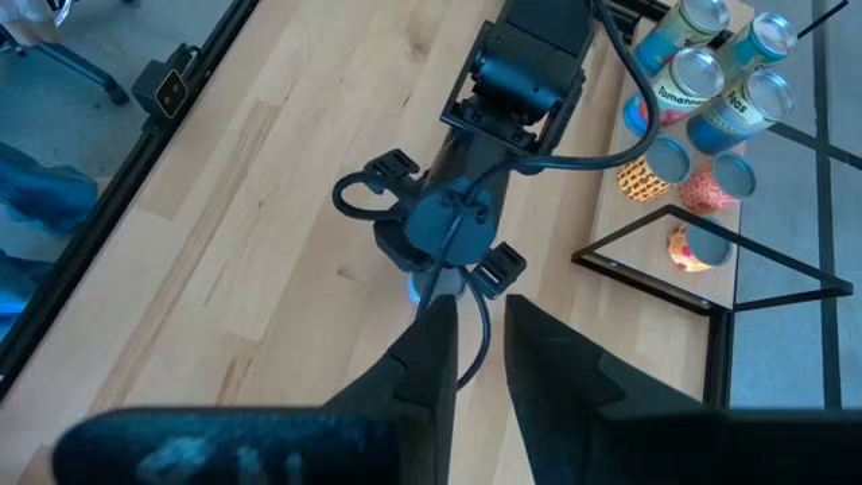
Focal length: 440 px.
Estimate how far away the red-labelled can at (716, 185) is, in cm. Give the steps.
Real span ~ 5.7 cm
Edge pixels: (704, 165), (729, 205)
Apparent span = sqrt((729 - 704)**2 + (205 - 165)**2) = 47 px
Depth = focal length * real span / apparent span = 440 * 5.7 / 47 = 53.4 cm
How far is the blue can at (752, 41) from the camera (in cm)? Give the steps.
Real span ~ 5.7 cm
Edge pixels: (746, 27), (765, 66)
Apparent span = sqrt((765 - 746)**2 + (66 - 27)**2) = 43 px
Depth = focal length * real span / apparent span = 440 * 5.7 / 43 = 58.3 cm
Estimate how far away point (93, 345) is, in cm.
42.6
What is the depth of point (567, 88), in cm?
28.7
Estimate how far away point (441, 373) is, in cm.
6.6
